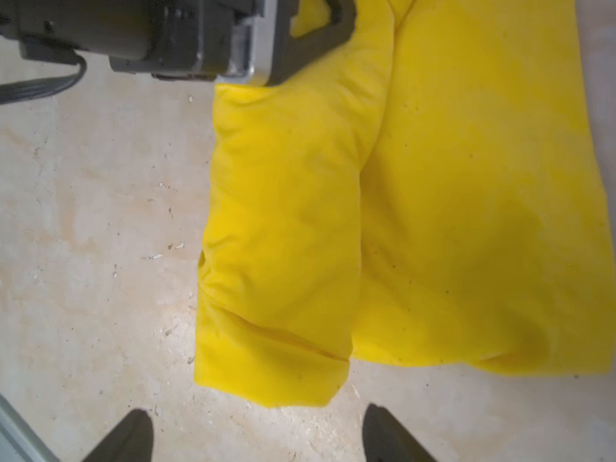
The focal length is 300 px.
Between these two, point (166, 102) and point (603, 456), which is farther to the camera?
point (166, 102)

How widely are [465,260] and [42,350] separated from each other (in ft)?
1.102

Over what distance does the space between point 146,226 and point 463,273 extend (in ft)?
0.710

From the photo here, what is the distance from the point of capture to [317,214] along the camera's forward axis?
0.464 feet

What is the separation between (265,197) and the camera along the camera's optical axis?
0.135 m

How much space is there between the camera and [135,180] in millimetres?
224

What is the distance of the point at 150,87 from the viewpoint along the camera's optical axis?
0.736 ft

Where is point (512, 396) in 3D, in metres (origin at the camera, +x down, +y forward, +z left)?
(0.083, 0.181, -0.108)

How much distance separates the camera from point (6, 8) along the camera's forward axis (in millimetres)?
72

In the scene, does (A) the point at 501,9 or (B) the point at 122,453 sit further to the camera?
(A) the point at 501,9

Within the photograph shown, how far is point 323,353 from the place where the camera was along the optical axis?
0.454ft

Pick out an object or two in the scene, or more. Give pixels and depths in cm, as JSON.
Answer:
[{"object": "yellow cloth", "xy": [282, 216], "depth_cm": 13.6}]

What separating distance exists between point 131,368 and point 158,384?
0.027 m

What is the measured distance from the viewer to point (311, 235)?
0.140 m

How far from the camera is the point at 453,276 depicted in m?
0.180

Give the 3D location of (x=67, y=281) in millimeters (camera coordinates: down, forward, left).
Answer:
(41, 230, 209)

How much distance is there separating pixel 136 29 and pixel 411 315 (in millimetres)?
180

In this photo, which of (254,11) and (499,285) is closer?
(254,11)
